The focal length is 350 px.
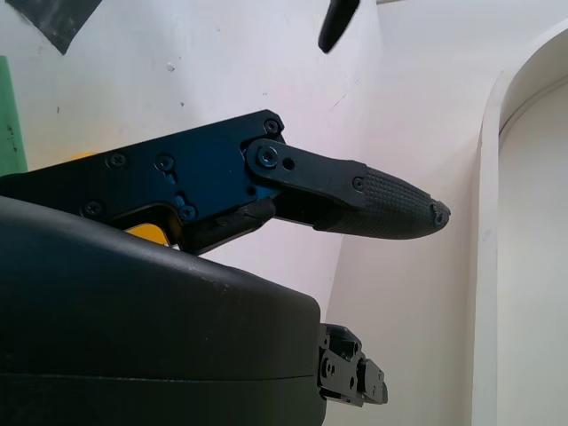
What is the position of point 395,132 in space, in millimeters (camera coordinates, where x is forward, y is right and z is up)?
(796, 238, 186)

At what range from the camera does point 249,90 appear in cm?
34.7

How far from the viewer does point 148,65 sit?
0.759 feet

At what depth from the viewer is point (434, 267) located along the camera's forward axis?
2.126 feet

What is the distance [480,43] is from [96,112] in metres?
0.917

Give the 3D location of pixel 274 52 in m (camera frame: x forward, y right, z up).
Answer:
(0.391, -0.019, 0.181)

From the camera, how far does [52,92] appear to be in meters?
0.176

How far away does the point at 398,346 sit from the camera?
612 mm

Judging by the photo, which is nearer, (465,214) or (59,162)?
(59,162)

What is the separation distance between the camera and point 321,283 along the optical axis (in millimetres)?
629

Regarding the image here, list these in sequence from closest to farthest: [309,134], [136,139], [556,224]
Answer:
[136,139]
[309,134]
[556,224]

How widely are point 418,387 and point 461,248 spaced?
26.0cm

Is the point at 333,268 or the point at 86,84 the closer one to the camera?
the point at 86,84

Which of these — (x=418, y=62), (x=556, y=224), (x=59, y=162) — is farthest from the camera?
(x=418, y=62)

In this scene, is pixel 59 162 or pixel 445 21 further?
pixel 445 21

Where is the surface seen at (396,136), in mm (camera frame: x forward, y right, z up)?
(792, 239, 177)

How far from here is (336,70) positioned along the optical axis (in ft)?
1.931

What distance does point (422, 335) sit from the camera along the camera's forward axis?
1.995ft

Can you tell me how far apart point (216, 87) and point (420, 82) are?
0.684m

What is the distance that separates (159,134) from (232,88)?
10.4 centimetres

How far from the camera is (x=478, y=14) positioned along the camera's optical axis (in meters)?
0.862

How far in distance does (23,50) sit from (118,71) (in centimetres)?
5.3

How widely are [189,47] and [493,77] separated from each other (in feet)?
2.521
